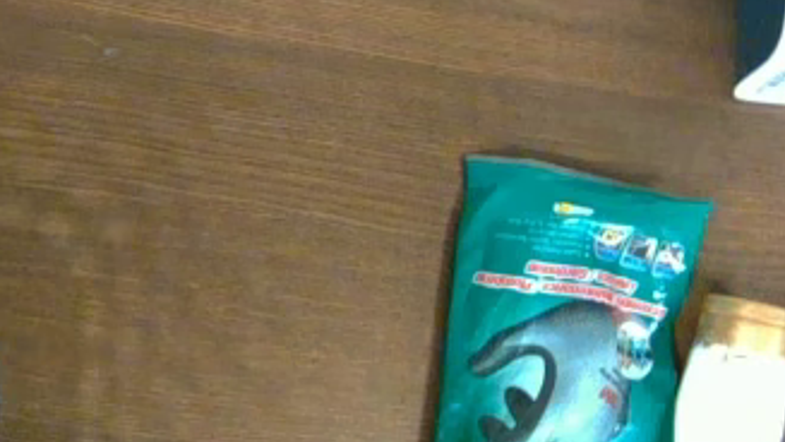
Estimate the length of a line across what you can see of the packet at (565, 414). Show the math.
Actual size ≈ 12.7 cm
Edges: (440, 404), (672, 423)
Size in the image = √((672 - 440)² + (423 - 404)²) = 233 px
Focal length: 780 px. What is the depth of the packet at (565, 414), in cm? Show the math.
Depth = focal length × actual size / size in the image = 780 × 12.7 / 233 = 42.5 cm
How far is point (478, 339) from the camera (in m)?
0.43
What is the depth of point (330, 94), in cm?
46.1
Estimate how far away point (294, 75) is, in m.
0.46
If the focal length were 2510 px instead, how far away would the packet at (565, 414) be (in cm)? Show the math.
Depth = focal length × actual size / size in the image = 2510 × 12.7 / 233 = 136.8 cm
